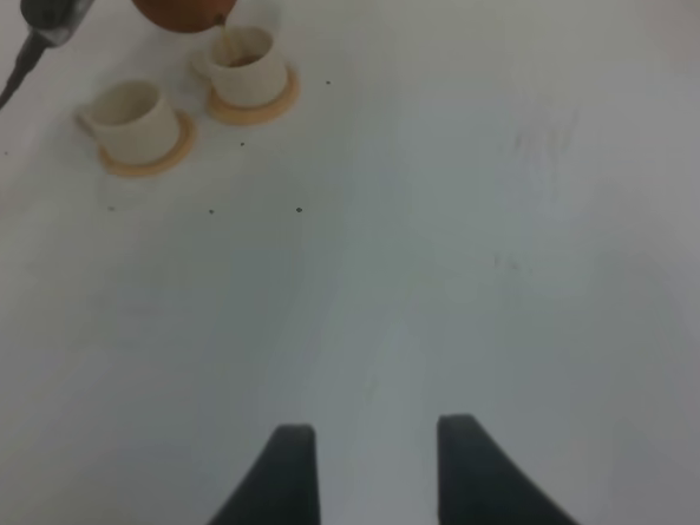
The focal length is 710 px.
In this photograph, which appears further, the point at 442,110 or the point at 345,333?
the point at 442,110

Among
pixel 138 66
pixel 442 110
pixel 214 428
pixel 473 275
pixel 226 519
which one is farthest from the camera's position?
pixel 138 66

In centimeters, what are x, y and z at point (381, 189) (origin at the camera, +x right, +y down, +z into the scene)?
(2.2, -5.1, 49.5)

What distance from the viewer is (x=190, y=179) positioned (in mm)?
536

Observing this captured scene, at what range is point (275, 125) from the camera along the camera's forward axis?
1.840 ft

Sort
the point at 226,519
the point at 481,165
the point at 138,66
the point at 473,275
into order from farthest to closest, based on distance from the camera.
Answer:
the point at 138,66, the point at 481,165, the point at 473,275, the point at 226,519

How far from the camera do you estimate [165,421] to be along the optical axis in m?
0.406

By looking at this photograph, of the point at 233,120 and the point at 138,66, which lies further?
the point at 138,66

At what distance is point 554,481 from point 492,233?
16.5 cm

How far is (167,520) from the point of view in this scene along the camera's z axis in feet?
1.209

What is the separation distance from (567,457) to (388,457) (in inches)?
3.48

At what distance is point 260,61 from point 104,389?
0.866 ft

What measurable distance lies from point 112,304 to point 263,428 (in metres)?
0.148

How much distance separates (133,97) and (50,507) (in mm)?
306

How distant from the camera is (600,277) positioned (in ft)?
1.374

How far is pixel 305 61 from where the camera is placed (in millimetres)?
608

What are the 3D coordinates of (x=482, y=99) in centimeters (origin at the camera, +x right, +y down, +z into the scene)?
(9.9, -12.2, 54.0)

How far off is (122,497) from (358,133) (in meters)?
0.301

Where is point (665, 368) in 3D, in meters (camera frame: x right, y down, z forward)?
(0.165, 0.056, 0.377)

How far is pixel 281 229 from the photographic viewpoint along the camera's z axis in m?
0.487

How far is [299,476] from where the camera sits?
97mm

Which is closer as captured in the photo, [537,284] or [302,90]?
[537,284]

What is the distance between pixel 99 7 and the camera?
2.373ft
